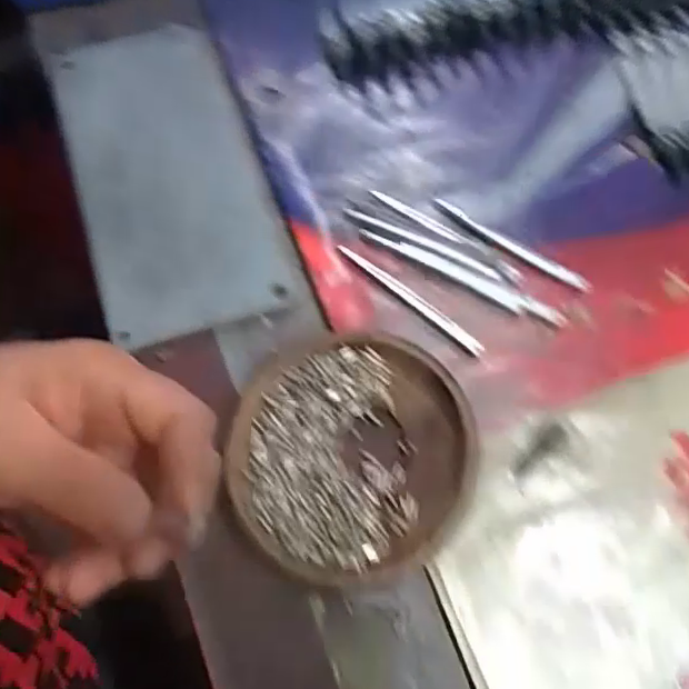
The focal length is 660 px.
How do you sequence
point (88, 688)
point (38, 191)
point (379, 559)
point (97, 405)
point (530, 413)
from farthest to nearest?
point (38, 191), point (88, 688), point (530, 413), point (379, 559), point (97, 405)

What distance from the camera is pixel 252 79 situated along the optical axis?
1.286ft

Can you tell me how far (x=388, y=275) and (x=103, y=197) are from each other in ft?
0.52

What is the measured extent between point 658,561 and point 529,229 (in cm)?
17.9

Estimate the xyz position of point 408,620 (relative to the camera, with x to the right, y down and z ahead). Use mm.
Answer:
(28, 122, 292)

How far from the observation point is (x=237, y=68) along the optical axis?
394 millimetres

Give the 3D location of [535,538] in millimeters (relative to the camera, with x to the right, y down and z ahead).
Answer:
(88, 89, 304)

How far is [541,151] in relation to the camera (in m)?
0.38

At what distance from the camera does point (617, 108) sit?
1.291 ft

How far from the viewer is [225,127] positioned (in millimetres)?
377

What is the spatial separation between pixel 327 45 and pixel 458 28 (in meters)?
0.08

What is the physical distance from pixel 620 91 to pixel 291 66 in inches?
7.80

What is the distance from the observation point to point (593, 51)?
404mm

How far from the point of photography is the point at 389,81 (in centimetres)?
39.2

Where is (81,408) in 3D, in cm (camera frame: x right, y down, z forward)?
(-8.8, 2.1, 22.2)

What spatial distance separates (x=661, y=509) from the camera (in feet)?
1.02

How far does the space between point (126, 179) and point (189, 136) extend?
44 millimetres

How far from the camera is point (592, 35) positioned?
16.00 inches

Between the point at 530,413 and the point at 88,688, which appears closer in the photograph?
the point at 530,413

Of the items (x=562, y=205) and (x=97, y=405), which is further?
(x=562, y=205)

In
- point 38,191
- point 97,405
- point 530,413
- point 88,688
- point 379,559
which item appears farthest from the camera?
point 38,191

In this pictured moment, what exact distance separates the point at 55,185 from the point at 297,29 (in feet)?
1.00
